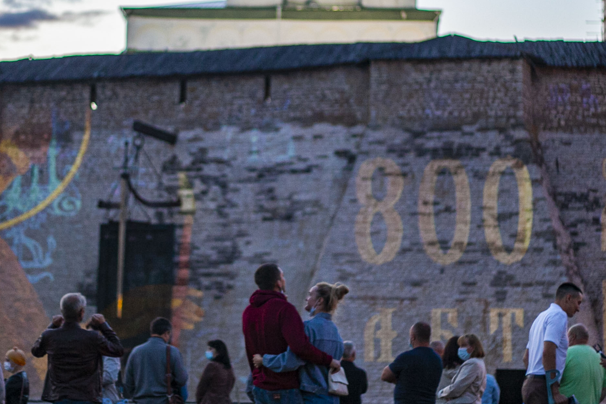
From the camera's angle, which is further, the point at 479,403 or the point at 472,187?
the point at 472,187

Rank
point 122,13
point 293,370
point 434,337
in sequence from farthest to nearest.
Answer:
point 122,13, point 434,337, point 293,370

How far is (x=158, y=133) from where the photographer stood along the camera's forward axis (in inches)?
754

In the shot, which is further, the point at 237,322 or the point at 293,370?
the point at 237,322

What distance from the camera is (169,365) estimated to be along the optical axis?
30.1ft

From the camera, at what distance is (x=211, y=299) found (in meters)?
18.8

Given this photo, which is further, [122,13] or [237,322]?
[122,13]

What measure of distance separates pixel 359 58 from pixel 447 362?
1020 cm

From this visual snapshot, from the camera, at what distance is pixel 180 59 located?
793 inches

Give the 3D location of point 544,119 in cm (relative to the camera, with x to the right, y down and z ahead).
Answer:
(360, -123, 1842)

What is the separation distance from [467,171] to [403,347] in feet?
8.97

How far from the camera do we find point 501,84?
1819 cm

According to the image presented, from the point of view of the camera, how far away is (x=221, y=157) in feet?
63.7

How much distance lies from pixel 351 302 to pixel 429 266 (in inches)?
47.7

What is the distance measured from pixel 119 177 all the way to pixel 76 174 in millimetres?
792

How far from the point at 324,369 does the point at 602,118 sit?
486 inches

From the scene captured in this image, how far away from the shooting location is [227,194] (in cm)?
1924

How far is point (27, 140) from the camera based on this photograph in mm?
20390

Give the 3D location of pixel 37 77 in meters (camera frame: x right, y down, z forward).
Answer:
(-4.42, -2.08, 20.55)

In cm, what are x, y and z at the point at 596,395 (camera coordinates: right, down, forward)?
(196, 129, 837)

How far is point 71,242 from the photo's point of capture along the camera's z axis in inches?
776

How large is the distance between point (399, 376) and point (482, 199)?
9.53 metres

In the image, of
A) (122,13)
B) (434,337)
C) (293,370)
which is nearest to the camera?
(293,370)
